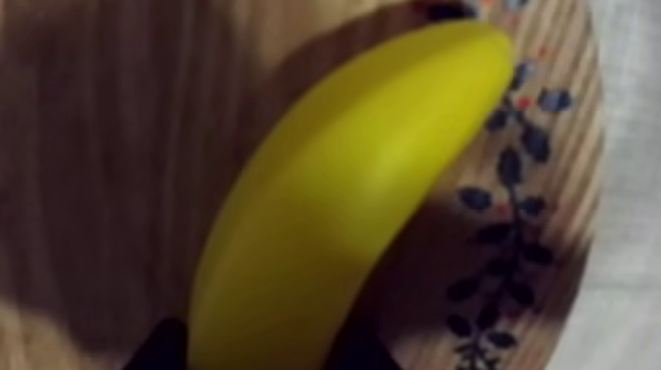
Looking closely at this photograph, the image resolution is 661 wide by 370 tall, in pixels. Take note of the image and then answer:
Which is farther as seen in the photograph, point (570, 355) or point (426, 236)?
point (570, 355)

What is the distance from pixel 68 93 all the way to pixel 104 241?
35 millimetres

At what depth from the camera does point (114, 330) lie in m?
0.14

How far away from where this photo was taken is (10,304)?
0.13 meters

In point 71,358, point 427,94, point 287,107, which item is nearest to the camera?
point 427,94

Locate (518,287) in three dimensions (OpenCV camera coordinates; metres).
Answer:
(0.043, 0.023, 0.131)

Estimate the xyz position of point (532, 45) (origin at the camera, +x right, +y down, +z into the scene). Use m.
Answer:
(0.039, -0.027, 0.108)

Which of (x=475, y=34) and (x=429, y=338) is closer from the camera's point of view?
(x=475, y=34)

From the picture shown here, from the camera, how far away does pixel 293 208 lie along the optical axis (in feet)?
0.31

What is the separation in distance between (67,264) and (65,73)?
0.05 m

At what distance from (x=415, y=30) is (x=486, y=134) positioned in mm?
25

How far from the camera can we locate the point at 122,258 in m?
0.13

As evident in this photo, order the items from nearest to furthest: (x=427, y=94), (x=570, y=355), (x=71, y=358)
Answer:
1. (x=427, y=94)
2. (x=71, y=358)
3. (x=570, y=355)

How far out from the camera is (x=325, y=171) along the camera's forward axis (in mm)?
94

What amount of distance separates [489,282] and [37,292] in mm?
107

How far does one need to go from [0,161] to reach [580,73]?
0.12 m

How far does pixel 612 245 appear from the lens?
14.6 cm

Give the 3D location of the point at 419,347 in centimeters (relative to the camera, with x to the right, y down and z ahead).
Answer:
(2.2, 3.8, 13.8)

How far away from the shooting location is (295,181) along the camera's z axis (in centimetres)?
9.4

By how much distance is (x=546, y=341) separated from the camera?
137mm

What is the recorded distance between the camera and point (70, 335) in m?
0.14

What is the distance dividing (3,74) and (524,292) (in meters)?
0.12
